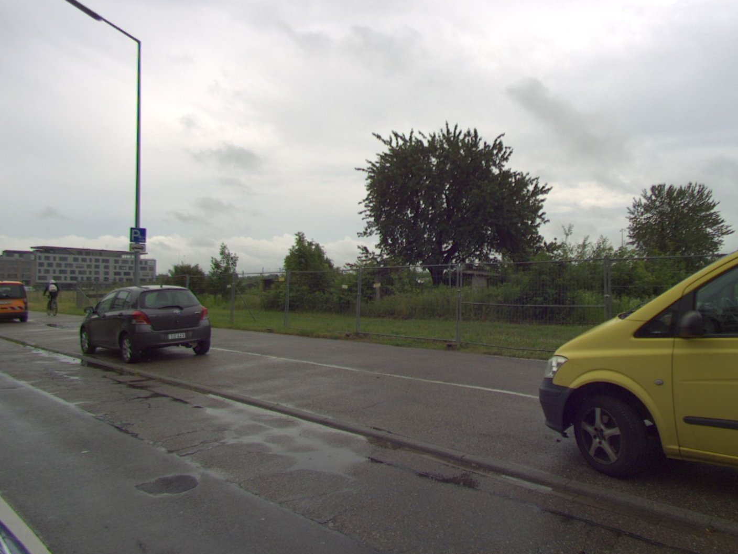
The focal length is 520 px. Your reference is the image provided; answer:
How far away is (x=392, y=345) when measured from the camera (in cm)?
1293

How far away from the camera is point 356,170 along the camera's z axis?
110ft

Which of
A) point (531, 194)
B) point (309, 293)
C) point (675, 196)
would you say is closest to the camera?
point (309, 293)

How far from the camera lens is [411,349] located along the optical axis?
1249 centimetres

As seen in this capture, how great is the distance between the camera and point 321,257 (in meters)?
30.7

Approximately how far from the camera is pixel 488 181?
31407 mm

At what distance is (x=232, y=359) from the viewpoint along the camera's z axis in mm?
11186

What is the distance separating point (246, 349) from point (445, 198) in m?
23.6

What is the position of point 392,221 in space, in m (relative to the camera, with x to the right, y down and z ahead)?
(1.51, -3.30, 31.68)

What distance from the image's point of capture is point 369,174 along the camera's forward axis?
3390cm

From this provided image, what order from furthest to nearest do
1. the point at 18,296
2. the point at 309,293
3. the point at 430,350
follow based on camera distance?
the point at 309,293, the point at 18,296, the point at 430,350

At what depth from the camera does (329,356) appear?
11.4 metres

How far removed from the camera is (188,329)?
11327 millimetres

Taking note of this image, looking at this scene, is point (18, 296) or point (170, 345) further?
point (18, 296)

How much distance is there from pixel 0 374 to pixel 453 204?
83.7ft

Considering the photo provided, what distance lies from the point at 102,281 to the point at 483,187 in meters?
21.5

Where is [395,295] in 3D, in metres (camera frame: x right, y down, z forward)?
(1.30, 0.86, 24.85)

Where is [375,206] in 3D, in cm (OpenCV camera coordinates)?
(44, -420, 3223)

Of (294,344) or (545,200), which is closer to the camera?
(294,344)

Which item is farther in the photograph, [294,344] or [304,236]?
[304,236]

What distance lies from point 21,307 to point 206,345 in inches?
652

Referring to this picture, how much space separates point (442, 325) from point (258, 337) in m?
7.13

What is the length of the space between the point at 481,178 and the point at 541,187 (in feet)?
12.7
